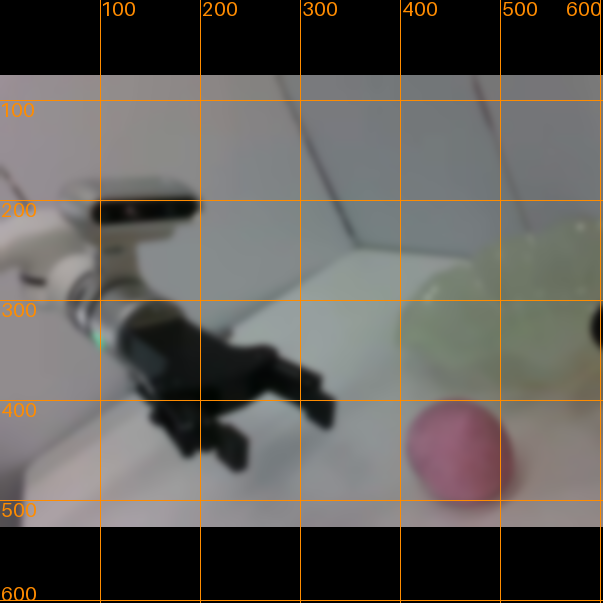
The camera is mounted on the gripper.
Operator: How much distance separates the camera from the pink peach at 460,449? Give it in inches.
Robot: It's roughly 14.0 inches from the lens.
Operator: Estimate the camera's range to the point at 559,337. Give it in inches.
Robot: 19.1 inches, roughly.
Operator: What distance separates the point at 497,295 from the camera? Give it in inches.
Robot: 21.9 inches or so.
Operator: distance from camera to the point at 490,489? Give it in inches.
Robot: About 14.1 inches from the camera.
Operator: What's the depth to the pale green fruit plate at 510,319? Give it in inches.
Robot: 21.2 inches from the camera.
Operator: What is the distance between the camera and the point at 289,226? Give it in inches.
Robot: That's 36.7 inches.
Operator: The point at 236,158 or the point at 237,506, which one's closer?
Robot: The closer one is the point at 237,506.
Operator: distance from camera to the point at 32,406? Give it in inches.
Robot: 32.3 inches, roughly.
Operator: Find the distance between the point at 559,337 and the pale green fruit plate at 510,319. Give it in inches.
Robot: Looks like 2.4 inches.
